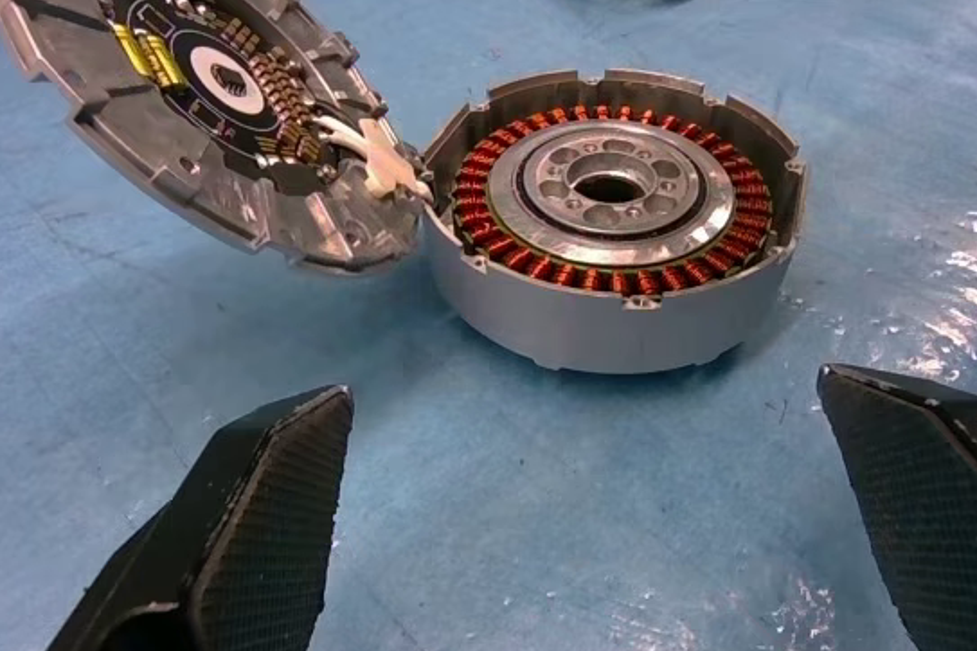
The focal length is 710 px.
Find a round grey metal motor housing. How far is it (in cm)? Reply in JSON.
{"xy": [564, 326], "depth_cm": 14.5}
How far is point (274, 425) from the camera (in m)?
0.083
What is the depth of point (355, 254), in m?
0.124
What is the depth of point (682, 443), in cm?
15.3
